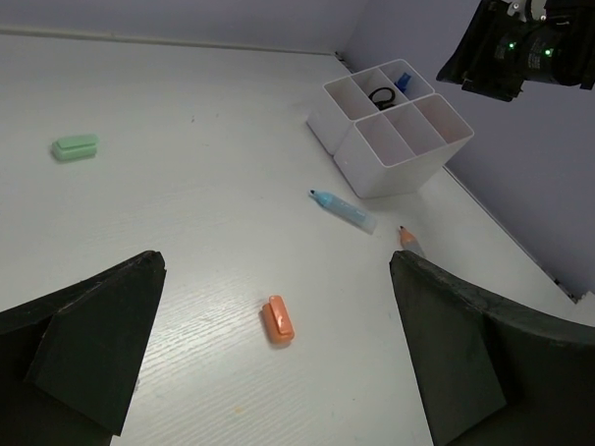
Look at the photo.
Question: Which way, right or left, would I slide the gripper in a photo edit to move it away from the mint green block at pixel 76,148?
Answer: Right

Question: Splitting the picture with one vertical line so the short orange stub and the mint green block at pixel 76,148 land on different sides, which side gets the short orange stub: left or right?
Answer: Right

Question: If a gradient fades the image to black at its top edge, which of the short orange stub or the mint green block at pixel 76,148 would be dimmed more?
Answer: The mint green block

Question: To put the white plastic divided tray at pixel 399,171 at the image centre by sliding the object itself, should it move right or left?
Answer: Left

